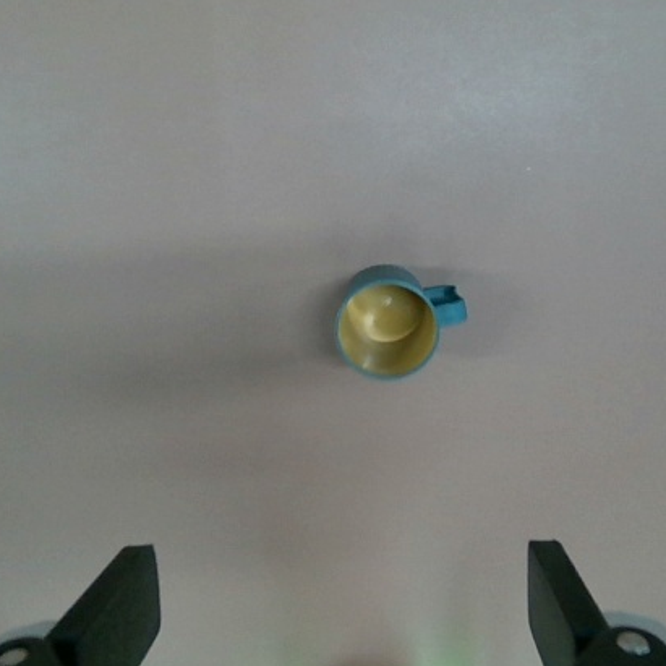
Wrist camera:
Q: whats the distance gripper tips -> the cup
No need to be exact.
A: 42 cm
